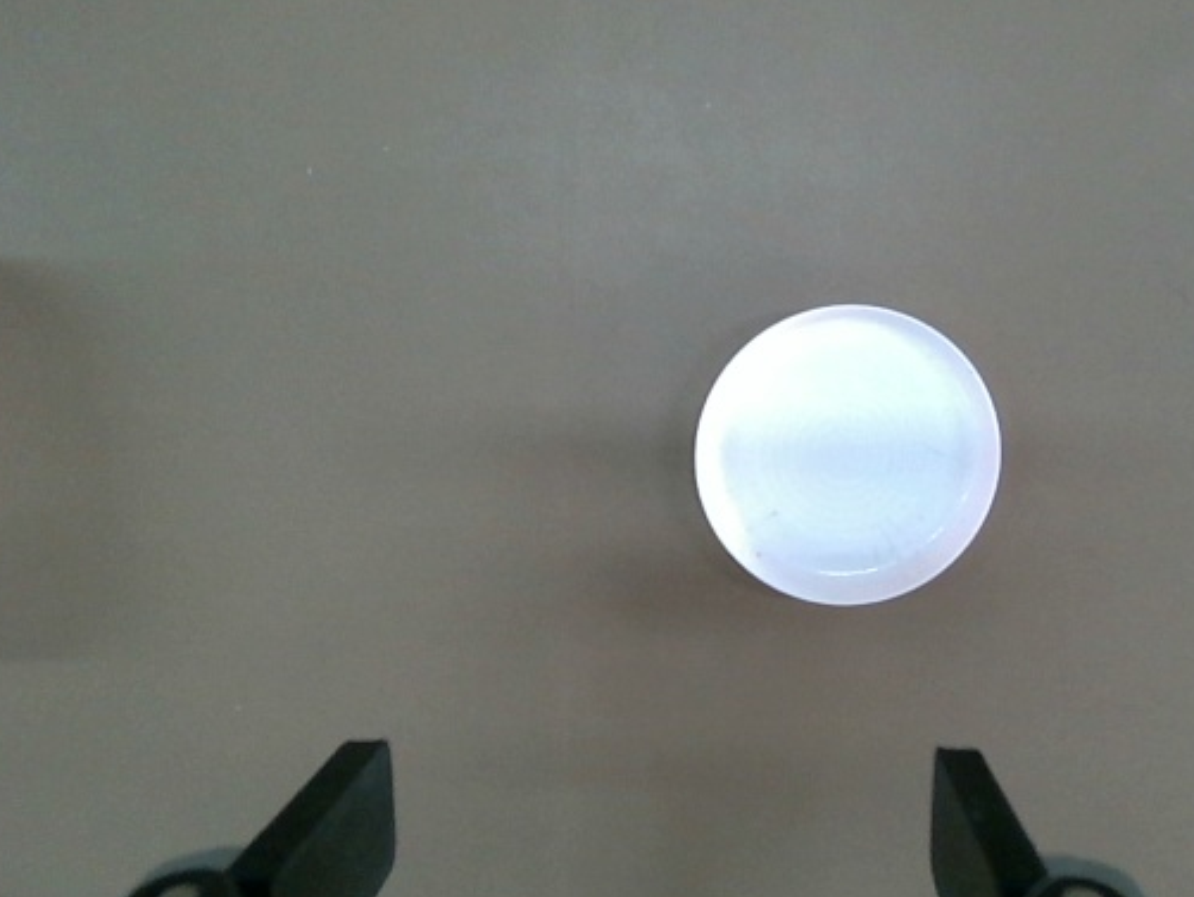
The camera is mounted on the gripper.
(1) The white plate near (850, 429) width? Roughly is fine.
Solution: 7 in
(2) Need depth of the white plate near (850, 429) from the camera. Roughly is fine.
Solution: 22 in
